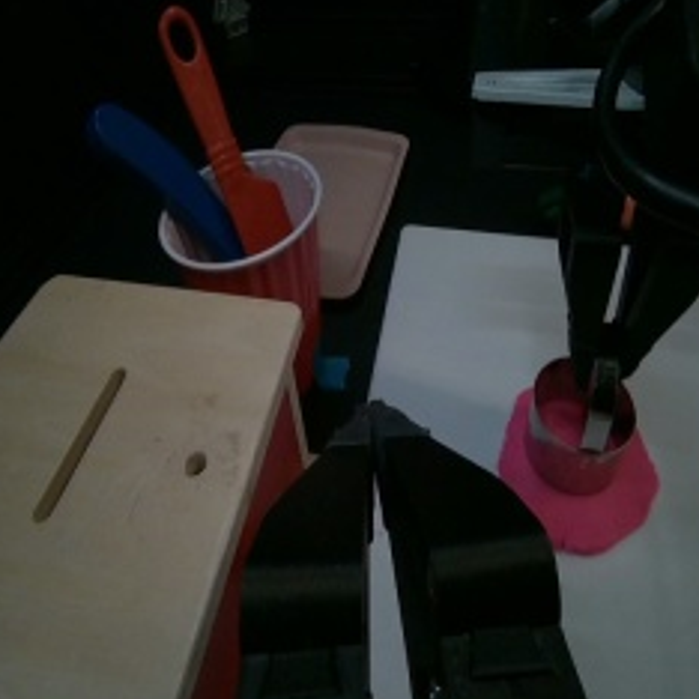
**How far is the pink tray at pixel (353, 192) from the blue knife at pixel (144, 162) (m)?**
Around 0.230 m.

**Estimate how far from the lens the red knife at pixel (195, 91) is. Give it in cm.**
Around 27.8 cm.

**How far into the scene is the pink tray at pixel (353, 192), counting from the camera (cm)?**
Around 45.4 cm.

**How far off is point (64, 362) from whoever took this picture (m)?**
Around 0.219 m.

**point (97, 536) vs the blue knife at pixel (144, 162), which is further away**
The blue knife at pixel (144, 162).

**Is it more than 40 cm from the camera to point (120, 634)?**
No.

